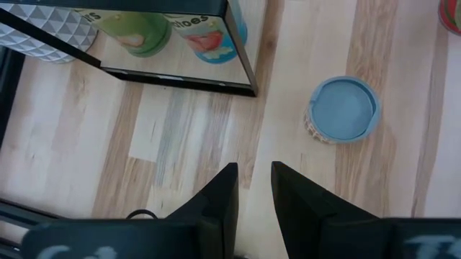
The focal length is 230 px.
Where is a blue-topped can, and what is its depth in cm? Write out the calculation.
Location: (343, 112)
Edge pixels: (307, 110), (379, 110)
Apparent size = 379 − 307 = 72 px
Actual size ≈ 6.6 cm
Depth = focal length × actual size ÷ apparent size = 230 × 6.6 ÷ 72 = 21.1 cm
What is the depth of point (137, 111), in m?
0.331
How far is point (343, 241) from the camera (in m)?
0.048
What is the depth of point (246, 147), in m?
0.297
